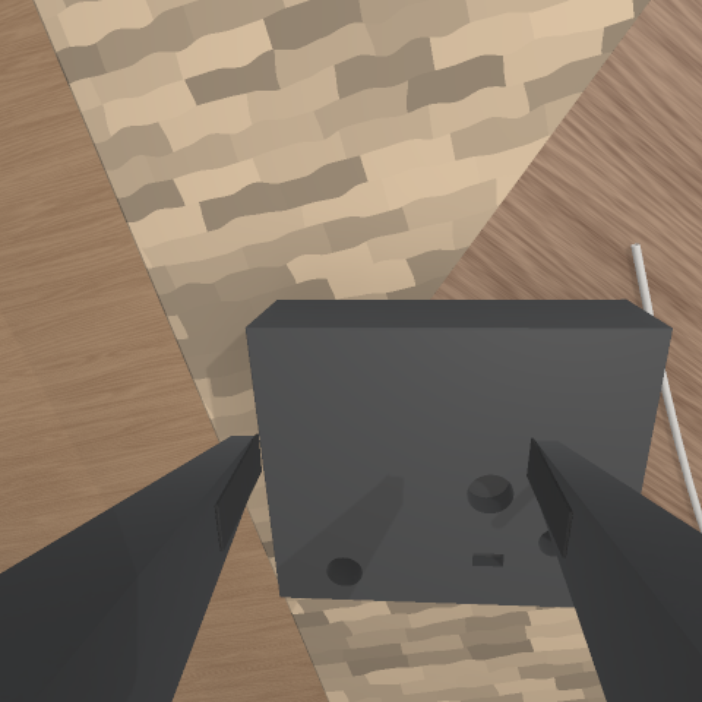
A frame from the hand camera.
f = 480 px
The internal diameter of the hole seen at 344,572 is 1.6 centimeters.
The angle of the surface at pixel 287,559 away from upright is 90 deg.
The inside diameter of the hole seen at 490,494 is 1.9 centimeters.
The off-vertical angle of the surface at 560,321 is 1 deg.
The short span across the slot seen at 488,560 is 0.7 centimeters.
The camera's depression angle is 68 deg.
